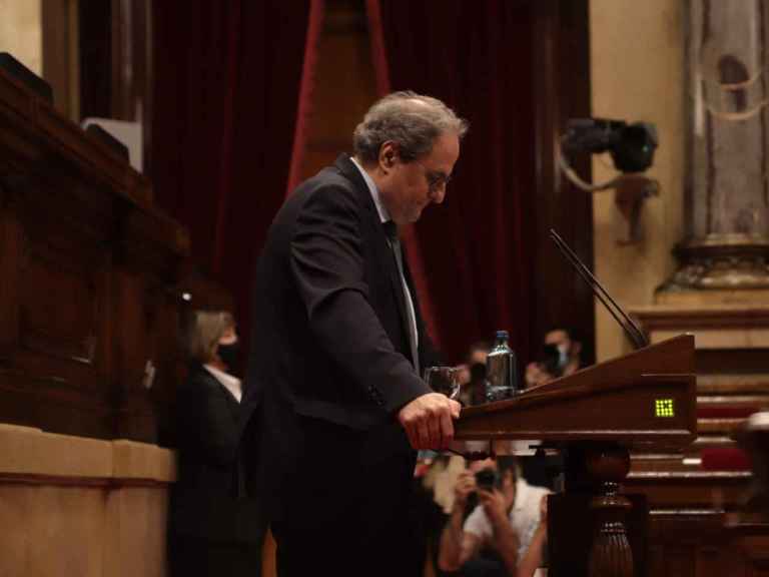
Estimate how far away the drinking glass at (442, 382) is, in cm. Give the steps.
Edge pixels: (426, 382), (459, 382)
Real span ≈ 7.3 cm
Apparent span = 459 - 426 = 33 px
Focal length ≈ 3030 px
Distance = focal length * real span / apparent span = 3030 * 7.3 / 33 = 670.3 cm
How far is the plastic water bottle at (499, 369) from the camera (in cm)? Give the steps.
Edge pixels: (500, 330), (502, 398)
Real span ≈ 16.0 cm
Apparent span = sqrt((502 - 500)^2 + (398 - 330)^2) = 68 px
Distance = focal length * real span / apparent span = 3030 * 16.0 / 68 = 712.9 cm
